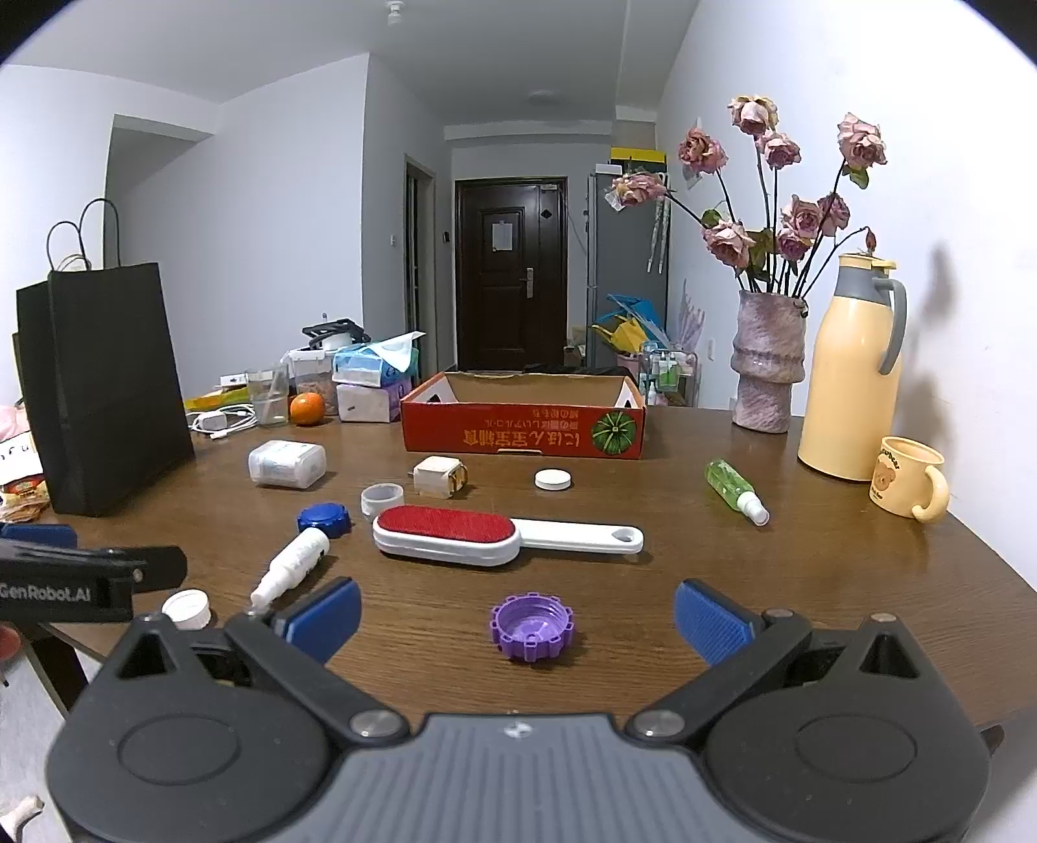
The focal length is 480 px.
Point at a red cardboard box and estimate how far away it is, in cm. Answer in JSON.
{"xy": [455, 414], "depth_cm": 63.1}
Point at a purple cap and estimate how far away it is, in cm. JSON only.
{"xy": [531, 628], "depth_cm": 31.0}
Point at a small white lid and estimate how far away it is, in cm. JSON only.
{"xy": [188, 607], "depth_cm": 29.5}
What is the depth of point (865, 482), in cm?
54.8
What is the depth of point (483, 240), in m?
4.646
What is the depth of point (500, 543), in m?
0.386
